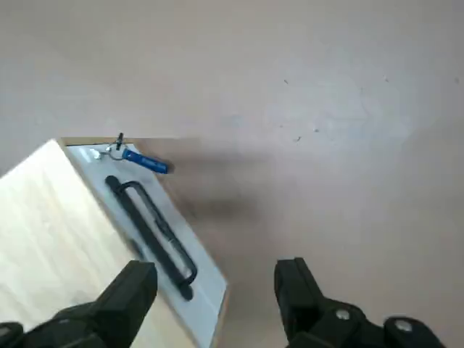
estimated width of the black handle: 3.9 cm.
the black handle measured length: 16.6 cm.
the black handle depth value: 38.6 cm.
